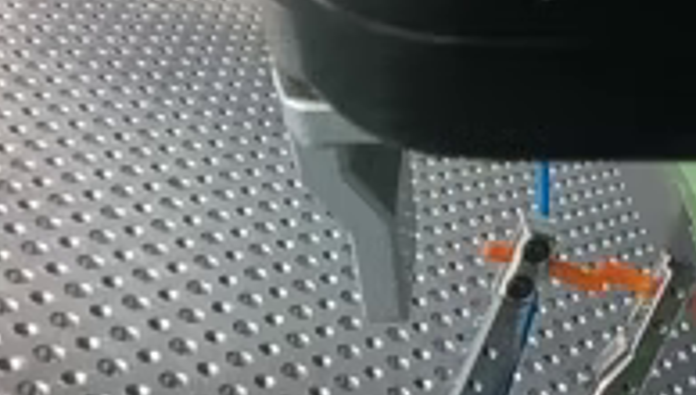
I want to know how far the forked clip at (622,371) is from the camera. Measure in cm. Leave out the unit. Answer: 18.0
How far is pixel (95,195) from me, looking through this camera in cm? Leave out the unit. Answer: 48.0
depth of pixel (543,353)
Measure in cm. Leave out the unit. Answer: 46.4
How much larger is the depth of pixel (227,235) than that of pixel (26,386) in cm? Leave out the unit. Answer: 11.3
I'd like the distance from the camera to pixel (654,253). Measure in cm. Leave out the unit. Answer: 59.5
